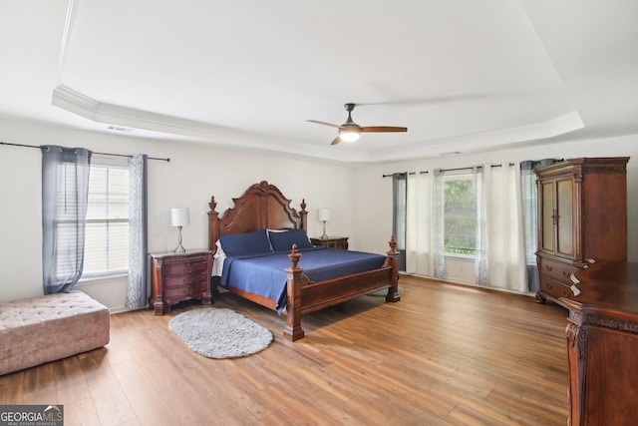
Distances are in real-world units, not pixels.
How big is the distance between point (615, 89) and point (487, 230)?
3.02 m

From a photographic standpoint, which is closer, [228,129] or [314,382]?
[314,382]

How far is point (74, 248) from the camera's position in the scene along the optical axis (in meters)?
3.66

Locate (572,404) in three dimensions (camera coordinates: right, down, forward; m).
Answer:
(1.20, 0.90, 1.45)

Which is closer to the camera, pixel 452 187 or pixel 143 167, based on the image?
pixel 143 167

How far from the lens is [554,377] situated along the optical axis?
2.48 metres

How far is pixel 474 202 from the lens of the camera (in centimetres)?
549

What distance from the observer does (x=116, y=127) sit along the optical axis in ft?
11.9

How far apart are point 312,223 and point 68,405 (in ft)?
15.3

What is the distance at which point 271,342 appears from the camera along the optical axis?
3.15 meters

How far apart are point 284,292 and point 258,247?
1.62m

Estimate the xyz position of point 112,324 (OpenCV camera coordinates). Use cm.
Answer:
(-245, 132, 364)

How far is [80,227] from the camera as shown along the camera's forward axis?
3.69 m

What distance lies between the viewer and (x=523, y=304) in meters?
4.38

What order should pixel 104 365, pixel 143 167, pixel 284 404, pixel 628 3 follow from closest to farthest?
1. pixel 628 3
2. pixel 284 404
3. pixel 104 365
4. pixel 143 167

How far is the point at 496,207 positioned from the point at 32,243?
6475mm

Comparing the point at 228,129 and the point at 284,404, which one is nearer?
the point at 284,404

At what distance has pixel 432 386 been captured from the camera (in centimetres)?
238

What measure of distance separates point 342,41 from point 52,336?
3481 mm

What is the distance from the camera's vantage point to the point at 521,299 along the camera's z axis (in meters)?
4.63

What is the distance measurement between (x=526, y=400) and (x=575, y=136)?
143 inches

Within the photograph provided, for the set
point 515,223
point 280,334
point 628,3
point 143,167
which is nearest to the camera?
point 628,3

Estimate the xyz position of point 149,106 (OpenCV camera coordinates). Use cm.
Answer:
(-192, -120, 346)
